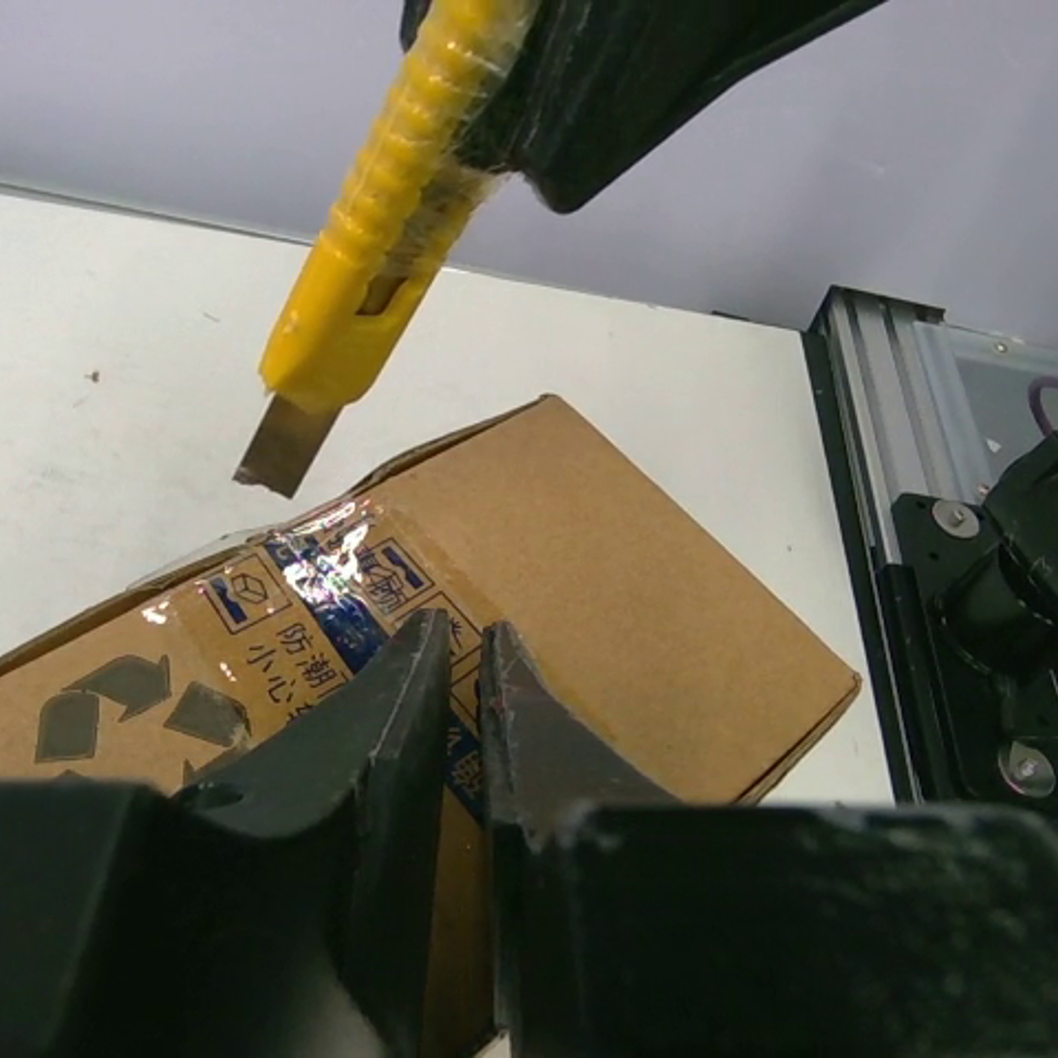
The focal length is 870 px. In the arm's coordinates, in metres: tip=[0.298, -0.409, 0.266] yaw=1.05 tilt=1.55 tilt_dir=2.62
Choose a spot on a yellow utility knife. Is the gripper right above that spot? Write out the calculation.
Yellow utility knife: at (404, 203)
Spot straight below the gripper: (392, 960)
Offset right in the picture ≈ -0.015 m
Offset up in the picture ≈ 0.027 m
Picture right, in the arm's axes = (cos(yaw), sin(yaw)) = (cos(1.05), sin(1.05)) = (0.498, 0.867)
Picture up, in the arm's axes = (-sin(yaw), cos(yaw)) = (-0.867, 0.498)
Move = offset right · picture right + offset up · picture up = -0.015 · (0.498, 0.867) + 0.027 · (-0.867, 0.498) = (-0.031, 0.000) m
Goal = tip + move = (0.298, -0.409) + (-0.031, 0.000) = (0.267, -0.409) m
Length of the move = √((-0.031)² + 0.000²) = 0.031 m
Lined up (within 0.02 m)? 0.031 ≥ 0.02, so no
